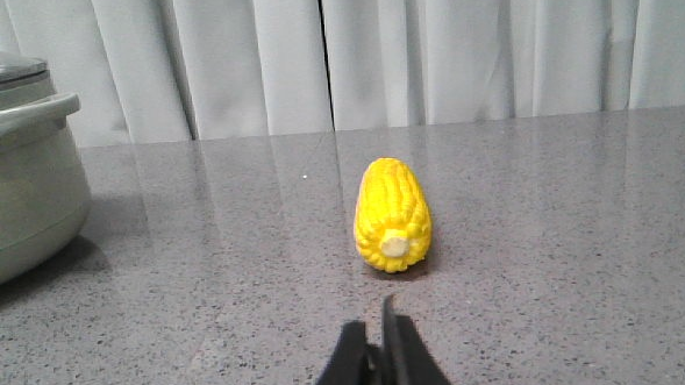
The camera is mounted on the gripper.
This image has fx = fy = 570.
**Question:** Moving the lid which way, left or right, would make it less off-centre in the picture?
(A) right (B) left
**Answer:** A

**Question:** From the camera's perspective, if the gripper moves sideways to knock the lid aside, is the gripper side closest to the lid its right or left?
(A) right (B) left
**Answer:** B

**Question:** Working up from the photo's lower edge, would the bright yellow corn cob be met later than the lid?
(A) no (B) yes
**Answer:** A

